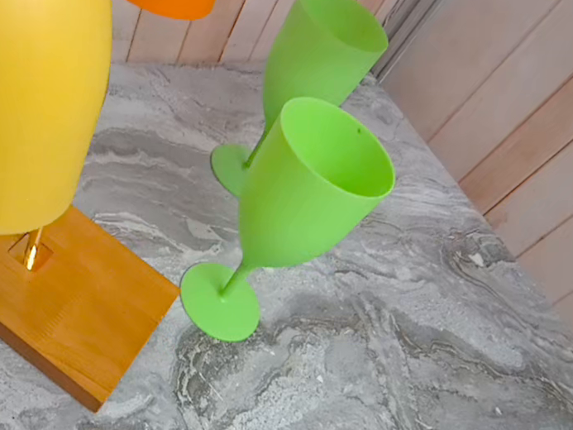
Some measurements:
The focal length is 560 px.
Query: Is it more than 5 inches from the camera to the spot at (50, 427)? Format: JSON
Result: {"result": true}
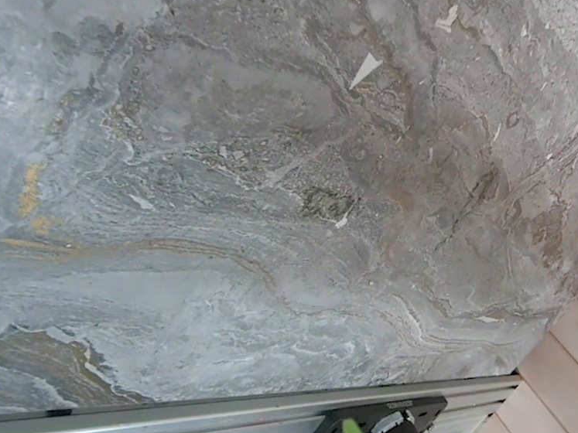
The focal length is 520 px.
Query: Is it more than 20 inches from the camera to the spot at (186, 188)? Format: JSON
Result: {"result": false}
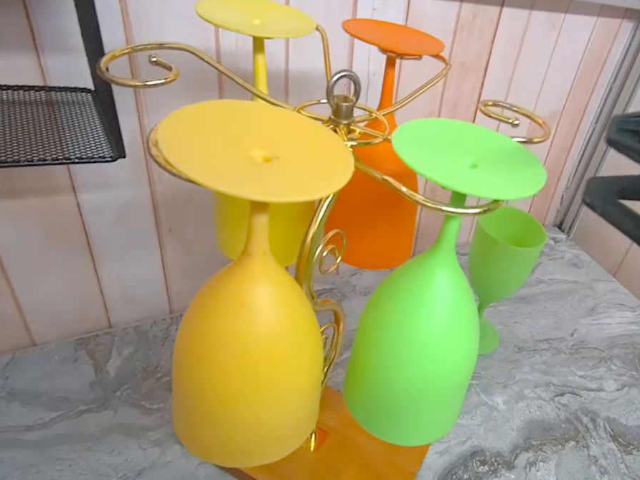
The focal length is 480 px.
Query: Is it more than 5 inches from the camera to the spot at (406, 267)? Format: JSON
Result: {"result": true}
